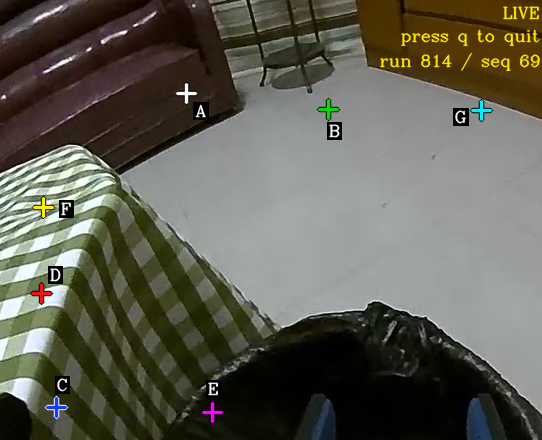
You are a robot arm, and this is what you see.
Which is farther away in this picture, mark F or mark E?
mark F

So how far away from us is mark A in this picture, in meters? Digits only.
1.91

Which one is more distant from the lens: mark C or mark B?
mark B

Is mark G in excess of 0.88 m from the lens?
Yep

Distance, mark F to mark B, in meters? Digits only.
1.55

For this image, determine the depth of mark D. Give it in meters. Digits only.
0.22

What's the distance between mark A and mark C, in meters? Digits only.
1.84

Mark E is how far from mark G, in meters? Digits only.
1.49

